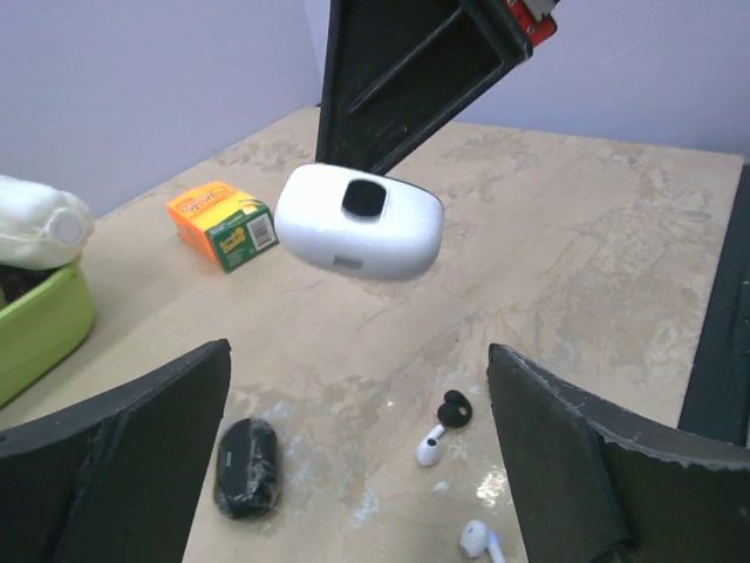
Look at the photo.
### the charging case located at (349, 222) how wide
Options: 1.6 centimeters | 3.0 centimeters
3.0 centimeters

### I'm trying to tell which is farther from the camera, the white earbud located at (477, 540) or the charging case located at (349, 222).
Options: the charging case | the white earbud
the white earbud

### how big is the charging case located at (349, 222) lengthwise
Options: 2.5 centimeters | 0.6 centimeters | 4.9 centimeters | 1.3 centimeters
4.9 centimeters

